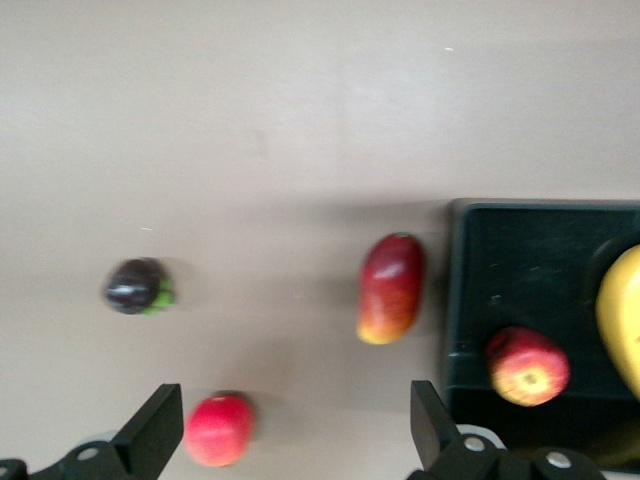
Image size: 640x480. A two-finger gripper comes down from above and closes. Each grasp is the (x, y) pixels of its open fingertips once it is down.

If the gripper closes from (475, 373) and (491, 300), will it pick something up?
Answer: No

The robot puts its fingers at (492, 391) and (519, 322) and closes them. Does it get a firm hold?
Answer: Yes

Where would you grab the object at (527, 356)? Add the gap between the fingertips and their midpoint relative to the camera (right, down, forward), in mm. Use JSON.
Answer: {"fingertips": [[482, 382], [564, 341]], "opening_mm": 90, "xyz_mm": [202, 120, 391]}

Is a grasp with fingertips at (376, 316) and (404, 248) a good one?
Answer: No

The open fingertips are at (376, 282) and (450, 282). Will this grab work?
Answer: No

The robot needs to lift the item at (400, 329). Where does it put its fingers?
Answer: [[350, 282], [429, 292]]

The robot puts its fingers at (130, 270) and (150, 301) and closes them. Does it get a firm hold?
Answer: No

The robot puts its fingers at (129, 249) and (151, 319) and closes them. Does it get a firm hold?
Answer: Yes

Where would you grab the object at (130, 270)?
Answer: [[119, 254], [161, 316]]

